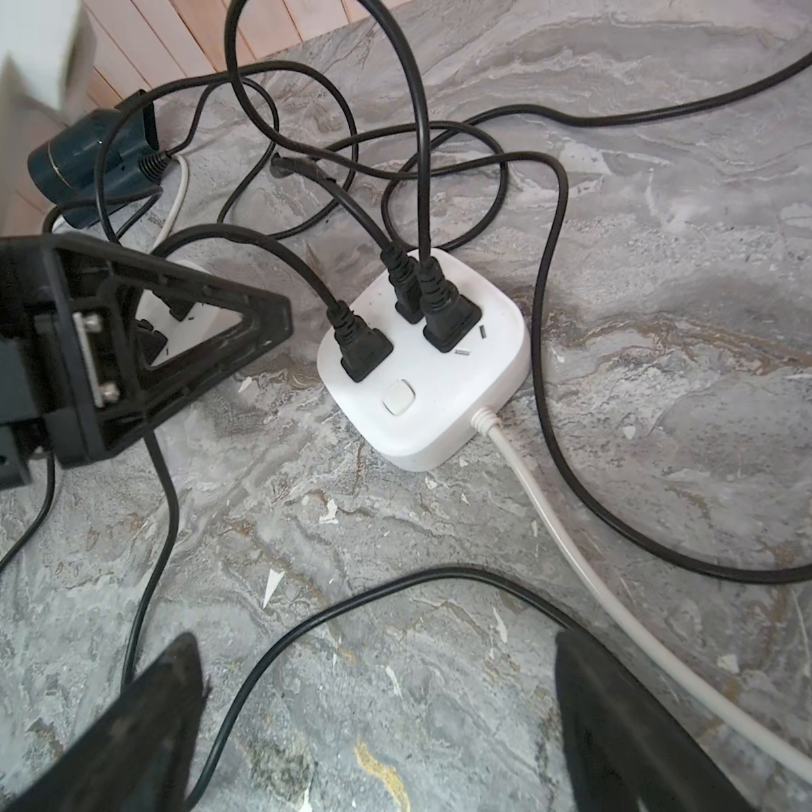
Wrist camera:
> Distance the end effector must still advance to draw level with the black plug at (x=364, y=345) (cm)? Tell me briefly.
The black plug at (x=364, y=345) is 15.7 cm ahead.
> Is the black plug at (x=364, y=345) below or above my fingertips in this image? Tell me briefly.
In the image, the black plug at (x=364, y=345) is above the fingertips.
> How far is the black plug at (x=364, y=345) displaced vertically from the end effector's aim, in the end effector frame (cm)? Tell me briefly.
Offset is 0.8 cm up.
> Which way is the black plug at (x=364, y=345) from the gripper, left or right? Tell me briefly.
Left, as far as I can tell.
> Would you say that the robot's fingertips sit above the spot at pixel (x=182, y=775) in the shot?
Yes.
